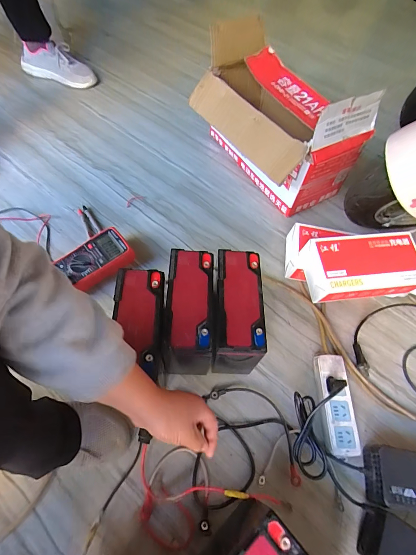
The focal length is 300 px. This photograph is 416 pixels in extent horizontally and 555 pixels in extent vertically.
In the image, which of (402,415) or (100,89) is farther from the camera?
(100,89)

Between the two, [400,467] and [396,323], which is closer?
[400,467]

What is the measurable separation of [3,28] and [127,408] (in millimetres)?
1549

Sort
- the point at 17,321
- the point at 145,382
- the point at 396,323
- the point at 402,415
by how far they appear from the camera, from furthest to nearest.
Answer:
the point at 396,323 > the point at 402,415 > the point at 145,382 > the point at 17,321

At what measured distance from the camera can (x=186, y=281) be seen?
48.9 cm

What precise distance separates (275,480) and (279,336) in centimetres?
25.0

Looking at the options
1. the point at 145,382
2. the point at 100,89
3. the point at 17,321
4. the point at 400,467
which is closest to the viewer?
the point at 17,321

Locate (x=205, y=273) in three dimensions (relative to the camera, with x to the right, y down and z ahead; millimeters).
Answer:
(-4, -6, 500)

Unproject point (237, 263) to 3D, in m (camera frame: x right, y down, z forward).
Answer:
(0.051, -0.024, 0.515)

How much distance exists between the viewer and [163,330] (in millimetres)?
453

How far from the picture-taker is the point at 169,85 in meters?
1.029

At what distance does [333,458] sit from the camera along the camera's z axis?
20.17 inches

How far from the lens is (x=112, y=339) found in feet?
1.087

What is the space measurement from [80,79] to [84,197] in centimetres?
42.8

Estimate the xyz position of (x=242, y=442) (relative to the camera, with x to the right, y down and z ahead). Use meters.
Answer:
(0.061, 0.291, 0.533)

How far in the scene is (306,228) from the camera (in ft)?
2.199

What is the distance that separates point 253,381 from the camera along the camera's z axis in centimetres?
58.2

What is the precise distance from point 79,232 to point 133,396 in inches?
19.73

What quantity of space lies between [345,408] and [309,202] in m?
0.494

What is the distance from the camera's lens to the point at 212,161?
0.864 meters

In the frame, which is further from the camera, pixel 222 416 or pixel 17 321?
pixel 222 416

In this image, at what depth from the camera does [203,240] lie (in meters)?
0.728

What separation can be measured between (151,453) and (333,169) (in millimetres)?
702
